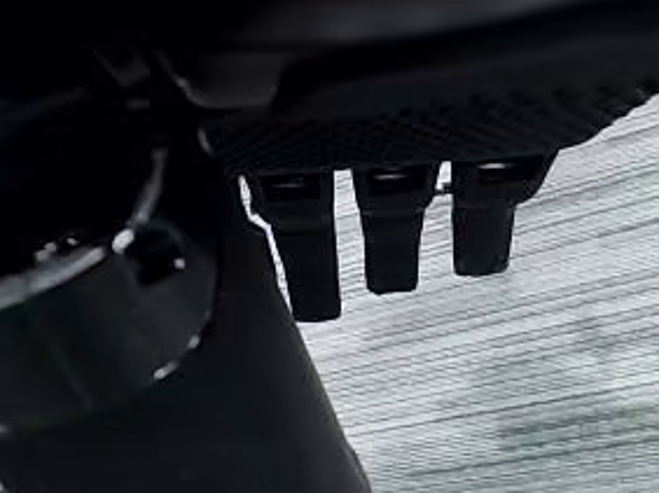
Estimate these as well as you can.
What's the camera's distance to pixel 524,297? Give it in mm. The camera sees pixel 524,297 at a depth of 706 mm.
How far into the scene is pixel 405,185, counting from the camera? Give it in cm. The distance between the lens and pixel 405,185 is 10.8 cm.
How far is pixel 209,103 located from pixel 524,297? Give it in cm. The straight-line distance between pixel 209,103 and pixel 524,297 is 67.7 cm.
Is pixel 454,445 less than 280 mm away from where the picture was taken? no
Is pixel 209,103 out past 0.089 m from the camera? no
